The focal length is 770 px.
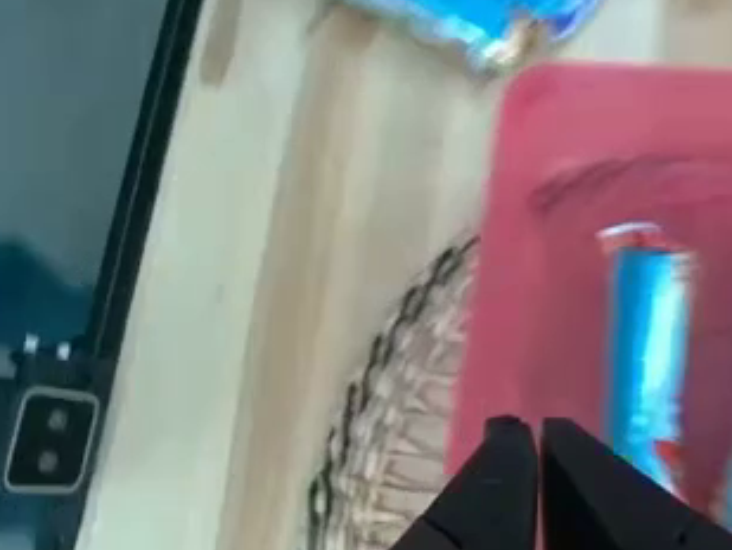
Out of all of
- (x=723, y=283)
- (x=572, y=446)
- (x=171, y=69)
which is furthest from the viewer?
(x=171, y=69)

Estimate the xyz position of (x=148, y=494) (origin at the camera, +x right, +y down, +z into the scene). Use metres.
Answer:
(-0.097, 0.100, 0.360)

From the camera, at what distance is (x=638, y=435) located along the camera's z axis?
27.2 centimetres

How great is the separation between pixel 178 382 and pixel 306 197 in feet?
0.342

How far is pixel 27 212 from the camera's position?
1.464m

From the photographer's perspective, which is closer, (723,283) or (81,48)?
(723,283)

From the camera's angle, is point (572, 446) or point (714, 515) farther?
point (714, 515)

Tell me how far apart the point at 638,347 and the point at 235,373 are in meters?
0.182

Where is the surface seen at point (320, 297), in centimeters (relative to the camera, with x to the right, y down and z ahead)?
(-1.9, 1.1, 36.0)

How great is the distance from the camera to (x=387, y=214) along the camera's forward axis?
1.182 ft

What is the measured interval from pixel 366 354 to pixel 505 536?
10.96 inches

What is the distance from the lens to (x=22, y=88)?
1.547 meters

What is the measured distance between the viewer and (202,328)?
14.72 inches

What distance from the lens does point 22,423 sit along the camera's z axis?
332mm

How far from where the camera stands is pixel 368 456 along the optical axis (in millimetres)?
330

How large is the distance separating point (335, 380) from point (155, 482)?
0.095 metres

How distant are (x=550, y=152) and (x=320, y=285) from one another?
4.71 inches

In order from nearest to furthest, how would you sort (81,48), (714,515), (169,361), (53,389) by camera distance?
(714,515) → (53,389) → (169,361) → (81,48)

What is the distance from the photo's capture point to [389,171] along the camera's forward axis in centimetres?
36.6

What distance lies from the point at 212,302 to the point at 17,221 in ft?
3.984

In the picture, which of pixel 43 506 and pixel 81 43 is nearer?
pixel 43 506

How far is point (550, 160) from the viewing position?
32.4 centimetres

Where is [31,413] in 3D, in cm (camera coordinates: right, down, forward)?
(-13.6, 5.8, 33.6)
